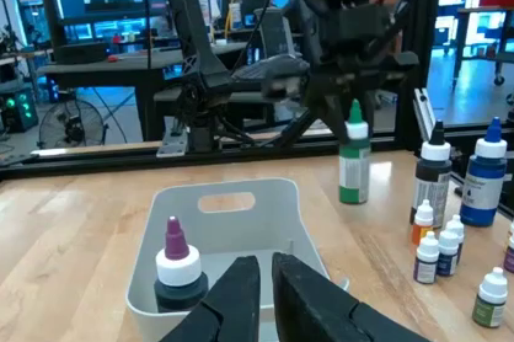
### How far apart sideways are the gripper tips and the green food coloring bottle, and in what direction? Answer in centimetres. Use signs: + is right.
+15.0

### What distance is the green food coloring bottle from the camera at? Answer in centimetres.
49.2

